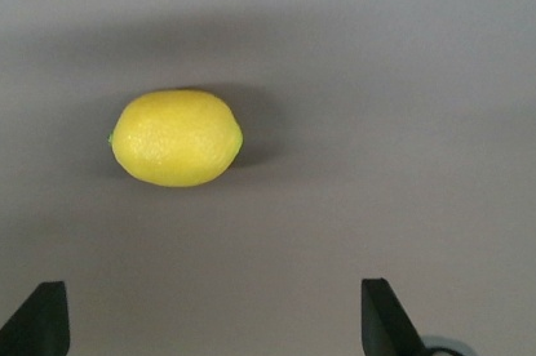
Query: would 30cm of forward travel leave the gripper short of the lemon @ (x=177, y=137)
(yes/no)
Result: No.
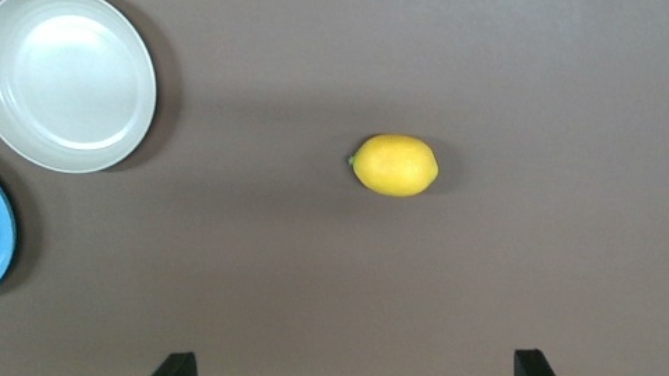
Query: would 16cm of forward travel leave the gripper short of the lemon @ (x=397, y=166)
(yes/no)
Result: Yes.
